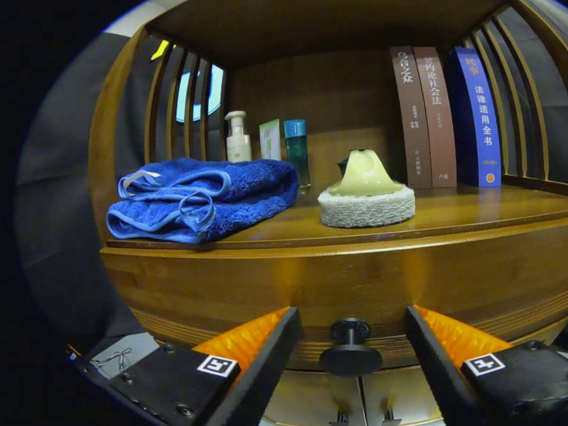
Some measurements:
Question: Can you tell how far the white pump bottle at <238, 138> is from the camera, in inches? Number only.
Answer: 16

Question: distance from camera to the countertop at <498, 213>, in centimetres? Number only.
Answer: 12

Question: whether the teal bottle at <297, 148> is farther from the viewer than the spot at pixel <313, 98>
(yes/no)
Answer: No.

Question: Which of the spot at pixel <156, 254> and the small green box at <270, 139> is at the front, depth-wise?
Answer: spot at pixel <156, 254>

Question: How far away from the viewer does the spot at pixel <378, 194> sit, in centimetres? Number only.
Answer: 14

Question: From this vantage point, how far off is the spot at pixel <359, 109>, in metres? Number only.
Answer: 0.42

